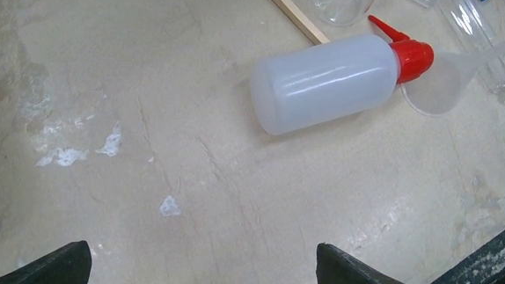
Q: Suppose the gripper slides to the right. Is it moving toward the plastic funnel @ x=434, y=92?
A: Yes
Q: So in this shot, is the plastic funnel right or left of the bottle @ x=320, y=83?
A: Right
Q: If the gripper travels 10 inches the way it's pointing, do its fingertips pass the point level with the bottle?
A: Yes
